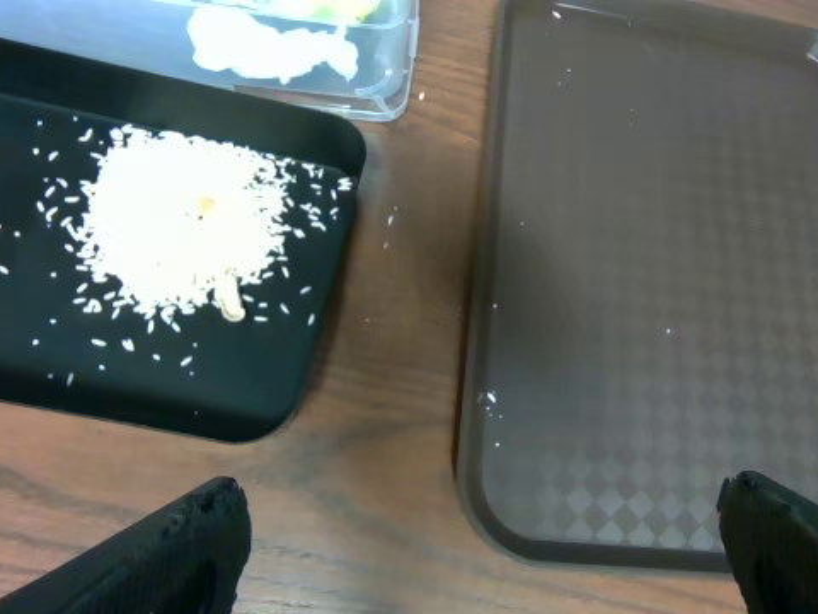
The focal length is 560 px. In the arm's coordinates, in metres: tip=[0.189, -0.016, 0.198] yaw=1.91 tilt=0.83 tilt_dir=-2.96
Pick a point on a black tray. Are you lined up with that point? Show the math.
Black tray: pixel (5, 84)
Going straight down, the gripper lands at: (409, 513)
Gap right in the image ≈ -0.250 m
Gap up in the image ≈ 0.232 m
Image right, in the arm's axes = (cos(yaw), sin(yaw)) = (cos(1.91), sin(1.91)) = (-0.333, 0.943)
Image up, in the arm's axes = (-sin(yaw), cos(yaw)) = (-0.943, -0.333)
Move = gap right × image right + gap up × image up = -0.250 × (-0.333, 0.943) + 0.232 × (-0.943, -0.333) = (-0.136, -0.313) m
Target = tip + move = (0.189, -0.016) + (-0.136, -0.313) = (0.053, -0.329) m
Distance to move = √((-0.136)² + (-0.313)²) = 0.341 m
Lined up (within 0.02 m)? 0.341 ≥ 0.02, so no
